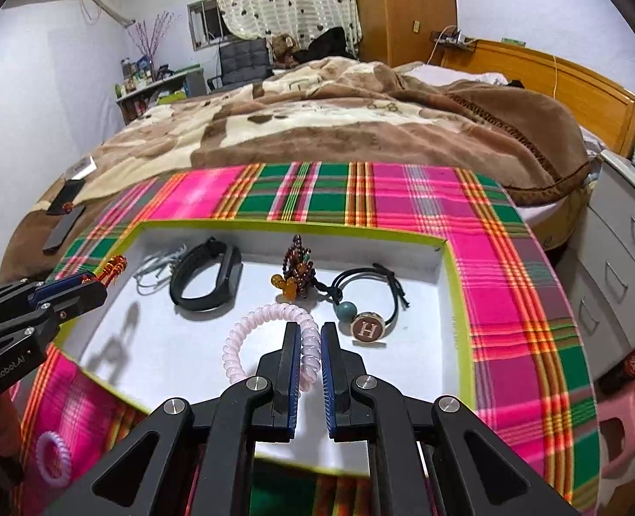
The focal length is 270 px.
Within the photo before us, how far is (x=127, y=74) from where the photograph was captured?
1567mm

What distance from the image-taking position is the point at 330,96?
33.99 inches

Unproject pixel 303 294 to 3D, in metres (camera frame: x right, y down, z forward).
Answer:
(-0.009, 0.024, 0.175)

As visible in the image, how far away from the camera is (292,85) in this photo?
1020 mm

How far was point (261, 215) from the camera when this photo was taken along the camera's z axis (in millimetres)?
268

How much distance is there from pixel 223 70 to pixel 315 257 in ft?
8.32

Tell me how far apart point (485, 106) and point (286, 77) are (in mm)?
937

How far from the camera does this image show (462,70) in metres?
1.22

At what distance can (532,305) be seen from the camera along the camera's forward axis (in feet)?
0.54

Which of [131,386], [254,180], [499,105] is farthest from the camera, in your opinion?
[499,105]

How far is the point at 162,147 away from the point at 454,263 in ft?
2.56

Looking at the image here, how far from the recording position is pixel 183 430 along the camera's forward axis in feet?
0.17

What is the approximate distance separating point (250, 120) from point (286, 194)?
53.9 cm

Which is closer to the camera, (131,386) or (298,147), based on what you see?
(131,386)

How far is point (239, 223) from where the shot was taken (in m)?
0.21

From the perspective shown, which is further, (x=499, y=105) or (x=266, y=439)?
(x=499, y=105)

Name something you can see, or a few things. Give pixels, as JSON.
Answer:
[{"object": "black band", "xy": [206, 276]}, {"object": "pink stool", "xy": [627, 428]}, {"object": "purple spiral hair tie", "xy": [52, 454]}, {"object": "pale pink spiral hair tie", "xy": [262, 320]}, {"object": "amber bead bracelet", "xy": [297, 268]}]

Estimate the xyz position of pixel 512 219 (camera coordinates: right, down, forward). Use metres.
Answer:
(0.222, -0.045, 0.242)
